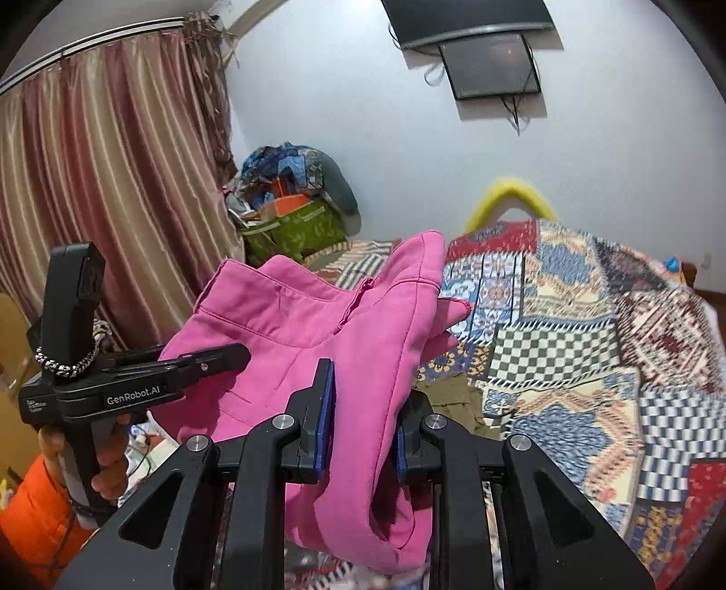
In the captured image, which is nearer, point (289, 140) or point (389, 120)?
point (389, 120)

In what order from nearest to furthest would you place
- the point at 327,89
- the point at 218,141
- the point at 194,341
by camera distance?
the point at 194,341 < the point at 327,89 < the point at 218,141

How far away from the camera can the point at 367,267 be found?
0.88 metres

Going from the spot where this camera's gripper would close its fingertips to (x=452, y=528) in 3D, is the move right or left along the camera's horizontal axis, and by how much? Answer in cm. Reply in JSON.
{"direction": "right", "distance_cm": 1.9}

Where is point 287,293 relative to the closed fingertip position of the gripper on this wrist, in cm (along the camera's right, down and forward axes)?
(-5.1, -4.2, 7.5)

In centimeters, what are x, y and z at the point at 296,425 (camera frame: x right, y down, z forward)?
(-1.8, 3.8, 7.8)

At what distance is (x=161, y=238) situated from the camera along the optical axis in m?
1.25

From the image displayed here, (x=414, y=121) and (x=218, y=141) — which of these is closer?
(x=414, y=121)

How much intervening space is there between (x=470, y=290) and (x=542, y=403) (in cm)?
27.2

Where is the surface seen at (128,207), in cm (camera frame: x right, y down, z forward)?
(-120.4, -49.4, 106.3)

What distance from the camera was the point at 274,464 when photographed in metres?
0.06

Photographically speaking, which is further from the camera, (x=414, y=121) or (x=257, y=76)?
(x=257, y=76)

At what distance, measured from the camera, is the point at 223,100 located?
58.17 inches

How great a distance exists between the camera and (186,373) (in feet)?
0.48

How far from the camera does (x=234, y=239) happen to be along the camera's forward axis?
5.115ft

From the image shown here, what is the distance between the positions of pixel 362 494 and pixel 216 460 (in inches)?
1.78

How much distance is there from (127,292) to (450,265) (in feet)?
4.74

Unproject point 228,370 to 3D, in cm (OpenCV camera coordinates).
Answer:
(-8.6, 4.7, 17.1)

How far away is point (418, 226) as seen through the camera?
4.935 feet

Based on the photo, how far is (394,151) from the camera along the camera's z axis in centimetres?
130.6

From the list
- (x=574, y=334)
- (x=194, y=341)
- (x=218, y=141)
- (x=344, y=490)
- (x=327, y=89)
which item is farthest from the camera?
(x=218, y=141)

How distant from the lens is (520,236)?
1.716 ft

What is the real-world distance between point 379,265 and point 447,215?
0.73 m

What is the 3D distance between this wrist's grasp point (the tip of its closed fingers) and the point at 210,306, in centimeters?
12.3

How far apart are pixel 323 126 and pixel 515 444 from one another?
173.0 cm

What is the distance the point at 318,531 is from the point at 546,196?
143.6 centimetres

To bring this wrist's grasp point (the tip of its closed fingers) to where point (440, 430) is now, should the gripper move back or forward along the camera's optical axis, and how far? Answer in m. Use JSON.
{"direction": "back", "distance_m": 0.056}
